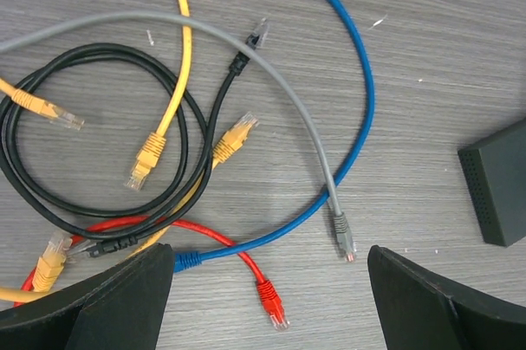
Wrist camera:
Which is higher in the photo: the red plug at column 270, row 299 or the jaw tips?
the jaw tips
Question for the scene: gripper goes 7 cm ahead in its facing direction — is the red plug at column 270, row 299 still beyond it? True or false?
false
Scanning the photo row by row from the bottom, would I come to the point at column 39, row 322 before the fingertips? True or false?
true
